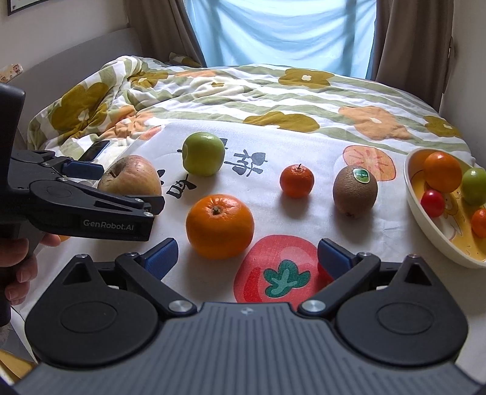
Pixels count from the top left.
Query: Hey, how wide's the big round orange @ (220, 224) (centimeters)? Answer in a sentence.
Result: The true width of the big round orange @ (220, 224) is 5.7 cm.
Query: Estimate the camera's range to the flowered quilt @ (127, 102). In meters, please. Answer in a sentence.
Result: In camera coordinates, the flowered quilt @ (127, 102) has a depth of 0.888 m.
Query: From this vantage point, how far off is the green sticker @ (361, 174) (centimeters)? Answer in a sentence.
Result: From the viewpoint of this photo, the green sticker @ (361, 174) is 21.0 cm away.
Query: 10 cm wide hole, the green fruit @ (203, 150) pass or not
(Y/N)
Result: Y.
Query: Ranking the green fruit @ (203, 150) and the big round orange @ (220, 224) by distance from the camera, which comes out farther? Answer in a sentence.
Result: Between the green fruit @ (203, 150) and the big round orange @ (220, 224), the greater distance from the camera belongs to the green fruit.
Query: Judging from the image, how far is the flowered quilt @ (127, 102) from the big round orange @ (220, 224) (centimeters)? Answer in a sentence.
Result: The big round orange @ (220, 224) lies at a distance from the flowered quilt @ (127, 102) of about 98.0 cm.
